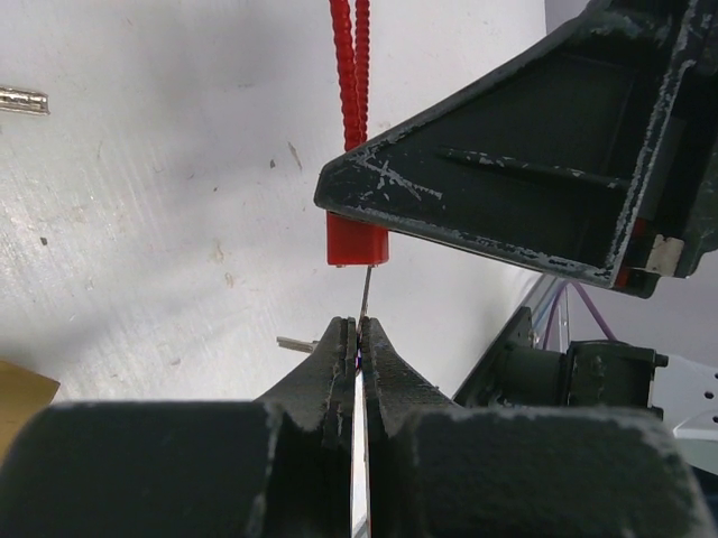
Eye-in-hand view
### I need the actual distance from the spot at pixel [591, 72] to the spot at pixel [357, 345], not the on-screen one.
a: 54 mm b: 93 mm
b: 93 mm

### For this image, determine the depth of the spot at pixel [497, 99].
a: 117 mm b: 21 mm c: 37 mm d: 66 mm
a: 117 mm

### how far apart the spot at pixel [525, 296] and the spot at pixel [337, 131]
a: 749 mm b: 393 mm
b: 393 mm

